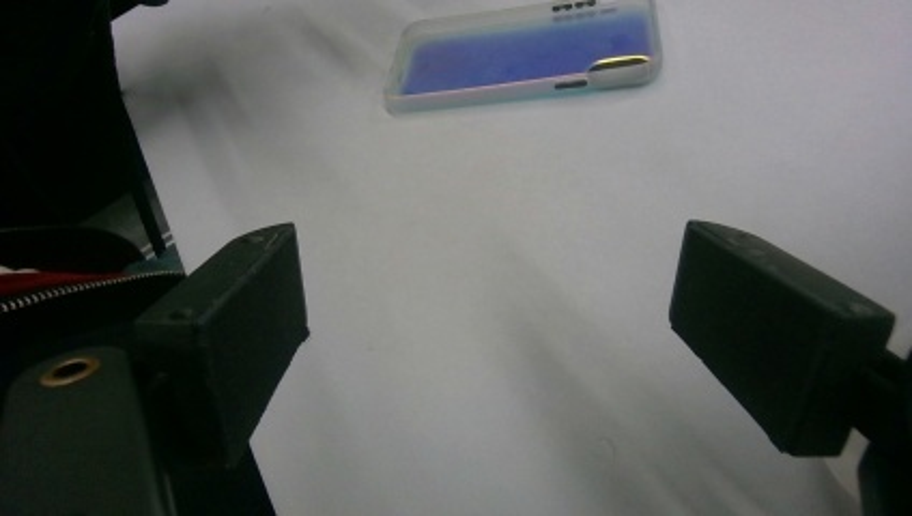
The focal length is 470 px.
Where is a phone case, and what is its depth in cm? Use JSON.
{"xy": [562, 48], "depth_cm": 25.8}
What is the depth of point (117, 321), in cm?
22.4
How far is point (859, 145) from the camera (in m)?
0.18
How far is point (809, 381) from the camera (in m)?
0.06
